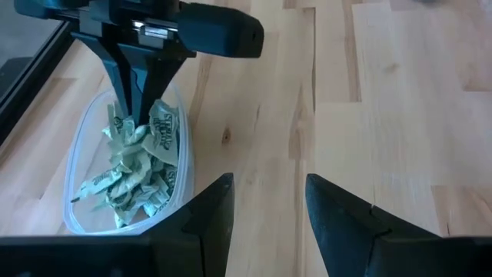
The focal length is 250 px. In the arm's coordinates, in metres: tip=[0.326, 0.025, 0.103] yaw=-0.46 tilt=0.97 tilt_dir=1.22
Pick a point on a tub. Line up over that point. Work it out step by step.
Tub: pixel (77, 208)
Spot straight below the gripper: (281, 239)
Error right in the image: about -0.185 m
Error up in the image: about 0.032 m
Image right, in the arm's axes = (cos(yaw), sin(yaw)) = (cos(-0.46), sin(-0.46)) = (0.896, -0.444)
Image up, in the arm's axes = (-sin(yaw), cos(yaw)) = (0.444, 0.896)
Move = error right * image right + error up * image up = -0.185 * (0.896, -0.444) + 0.032 * (0.444, 0.896) = (-0.152, 0.111) m
Goal = tip + move = (0.326, 0.025) + (-0.152, 0.111) = (0.174, 0.136) m
Length of the move = sqrt((-0.152)^2 + 0.111^2) = 0.188 m
Lined up before moving (within 0.02 m)? 0.188 >= 0.02, so no
